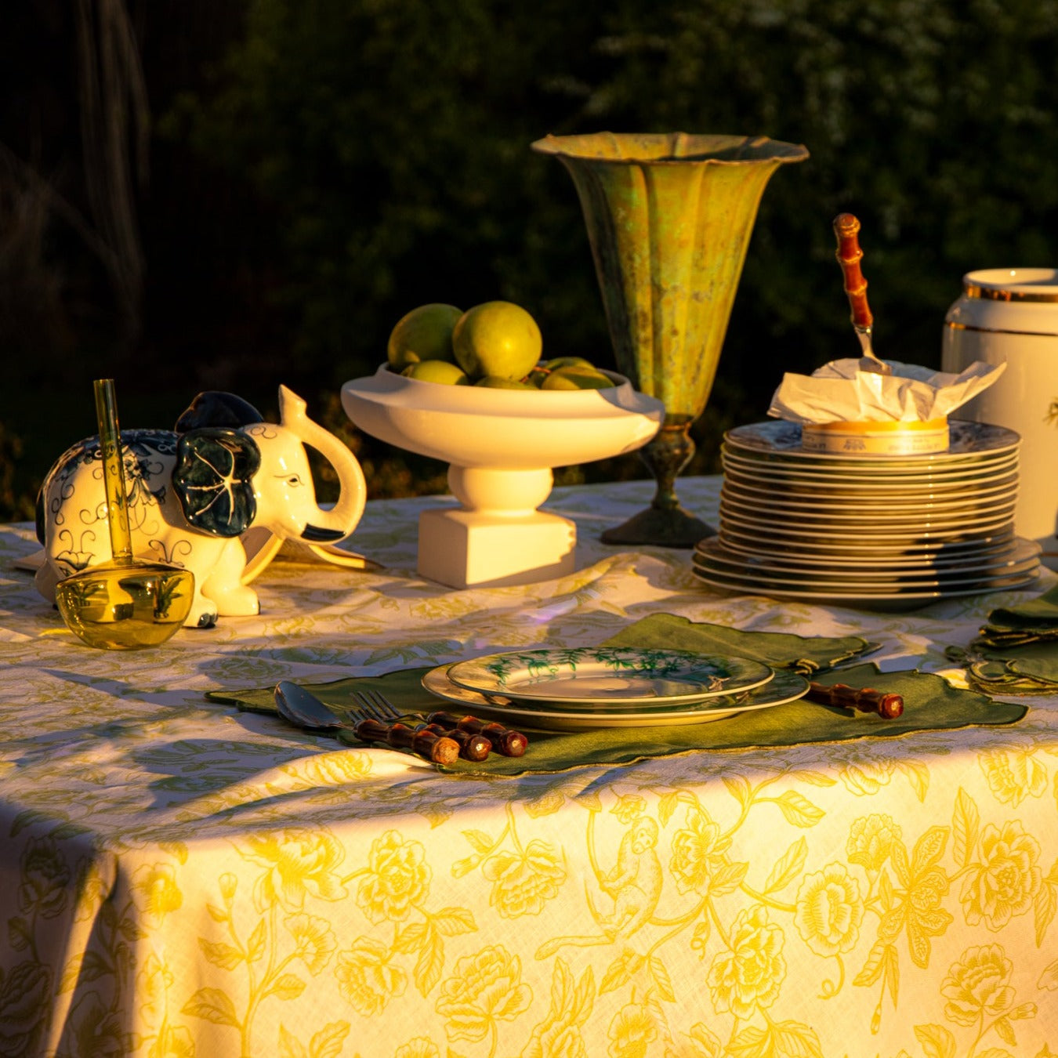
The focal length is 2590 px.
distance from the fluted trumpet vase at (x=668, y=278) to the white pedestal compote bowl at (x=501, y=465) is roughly 0.3 m
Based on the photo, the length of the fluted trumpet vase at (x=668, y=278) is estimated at 0.4 m.
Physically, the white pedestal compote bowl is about 0.2 m in length.
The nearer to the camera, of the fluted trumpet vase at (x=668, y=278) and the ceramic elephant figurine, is the ceramic elephant figurine.
